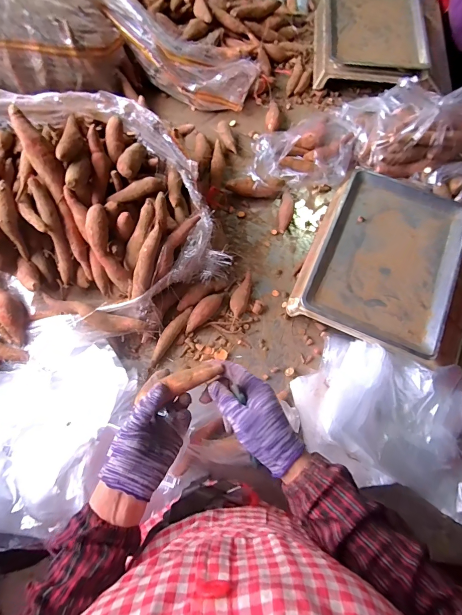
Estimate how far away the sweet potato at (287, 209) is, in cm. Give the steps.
Edge pixels: (290, 193), (279, 233)
Real span ≈ 9.4 cm
Span in pixels = sqrt((290 - 279)^2 + (233 - 193)^2) = 41 px
Focal length ≈ 340 px
Distance from the camera = focal length * real span / span in pixels = 340 * 9.4 / 41 = 78.0 cm
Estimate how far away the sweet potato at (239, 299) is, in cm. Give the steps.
Edge pixels: (248, 270), (233, 329)
Real span ≈ 12.3 cm
Span in pixels = sqrt((248 - 233)^2 + (329 - 270)^2) = 61 px
Distance from the camera = focal length * real span / span in pixels = 340 * 12.3 / 61 = 68.6 cm
